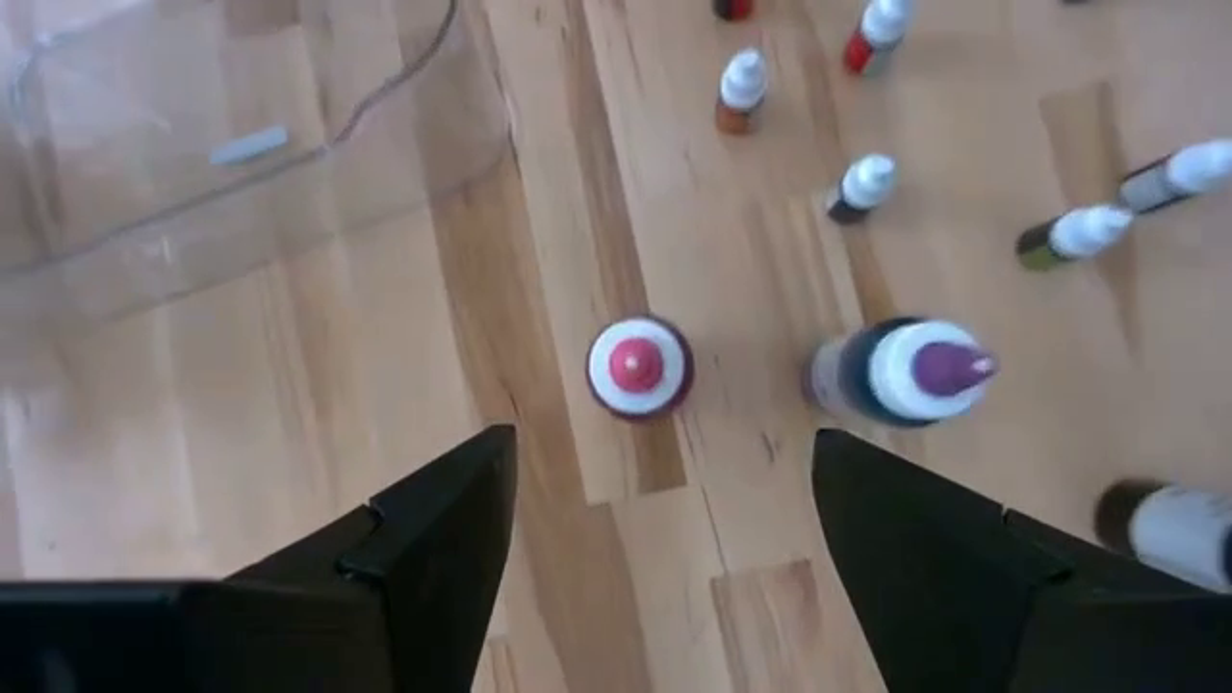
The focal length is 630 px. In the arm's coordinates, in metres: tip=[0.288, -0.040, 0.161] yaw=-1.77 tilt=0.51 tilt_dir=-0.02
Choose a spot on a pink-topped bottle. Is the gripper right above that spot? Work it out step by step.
Pink-topped bottle: pixel (640, 366)
Where the gripper would land: (685, 453)
Gap right in the image ≈ -0.011 m
Gap up in the image ≈ 0.024 m
Image right, in the arm's axes = (cos(yaw), sin(yaw)) = (cos(-1.77), sin(-1.77)) = (-0.198, -0.980)
Image up, in the arm's axes = (-sin(yaw), cos(yaw)) = (0.980, -0.198)
Move = gap right · image right + gap up · image up = -0.011 · (-0.198, -0.980) + 0.024 · (0.980, -0.198) = (0.026, 0.006) m
Goal = tip + move = (0.288, -0.040) + (0.026, 0.006) = (0.314, -0.034) m
Length of the move = √(0.026² + 0.006²) = 0.027 m
Lined up (within 0.02 m)? 0.027 ≥ 0.02, so no
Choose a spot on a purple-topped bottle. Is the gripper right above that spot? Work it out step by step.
Purple-topped bottle: pixel (905, 370)
Where the gripper would land: (685, 453)
Gap right in the image ≈ 0.062 m
Gap up in the image ≈ 0.023 m
Image right, in the arm's axes = (cos(yaw), sin(yaw)) = (cos(-1.77), sin(-1.77)) = (-0.198, -0.980)
Image up, in the arm's axes = (-sin(yaw), cos(yaw)) = (0.980, -0.198)
Move = gap right · image right + gap up · image up = 0.062 · (-0.198, -0.980) + 0.023 · (0.980, -0.198) = (0.010, -0.065) m
Goal = tip + move = (0.288, -0.040) + (0.010, -0.065) = (0.298, -0.105) m
Length of the move = √(0.010² + (-0.065)²) = 0.066 m
Lined up (within 0.02 m)? 0.066 ≥ 0.02, so no
